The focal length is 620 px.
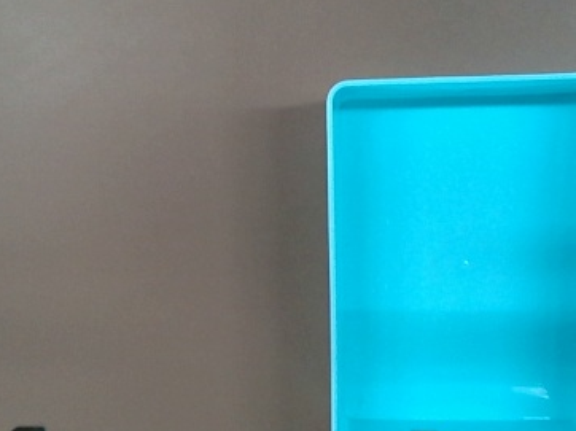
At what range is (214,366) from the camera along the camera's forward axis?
58.3cm

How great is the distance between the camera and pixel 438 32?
1.719ft

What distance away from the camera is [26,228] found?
1.874 ft

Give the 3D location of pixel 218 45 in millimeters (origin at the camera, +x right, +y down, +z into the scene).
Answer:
(-61, -148, 535)

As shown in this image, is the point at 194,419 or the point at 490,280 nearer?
the point at 490,280

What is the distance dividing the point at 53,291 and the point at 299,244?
240mm

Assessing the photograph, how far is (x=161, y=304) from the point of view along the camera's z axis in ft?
1.89

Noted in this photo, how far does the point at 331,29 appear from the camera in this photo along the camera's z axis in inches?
20.79

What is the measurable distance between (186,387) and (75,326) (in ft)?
0.40

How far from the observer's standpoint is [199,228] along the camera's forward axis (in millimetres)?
563

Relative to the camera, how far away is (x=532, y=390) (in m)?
0.57

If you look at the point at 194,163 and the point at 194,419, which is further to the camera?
the point at 194,419

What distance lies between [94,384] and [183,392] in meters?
0.09

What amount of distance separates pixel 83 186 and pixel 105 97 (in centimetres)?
8.4

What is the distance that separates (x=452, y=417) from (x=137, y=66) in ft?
1.42

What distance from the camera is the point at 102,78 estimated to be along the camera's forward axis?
545mm

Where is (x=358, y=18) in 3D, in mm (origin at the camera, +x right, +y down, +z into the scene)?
(60, -168, 526)

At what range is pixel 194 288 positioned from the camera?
0.57 meters

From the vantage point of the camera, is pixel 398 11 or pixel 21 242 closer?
pixel 398 11

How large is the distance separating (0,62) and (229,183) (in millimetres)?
234

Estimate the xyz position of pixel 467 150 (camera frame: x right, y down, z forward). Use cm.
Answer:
(15.5, -5.6, 53.7)
